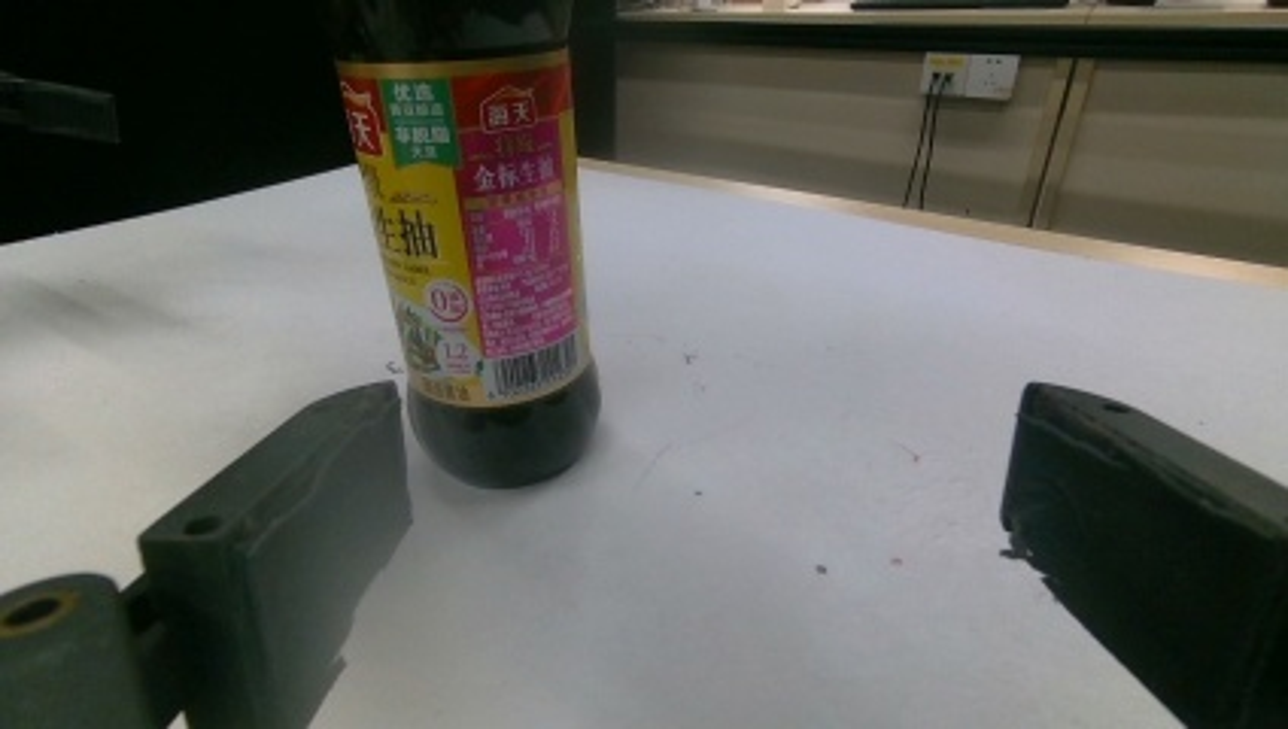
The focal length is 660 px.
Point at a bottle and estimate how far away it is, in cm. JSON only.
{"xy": [448, 65], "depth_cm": 15.4}
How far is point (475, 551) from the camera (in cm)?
19.8
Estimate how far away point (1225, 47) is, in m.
1.097
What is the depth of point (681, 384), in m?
0.273
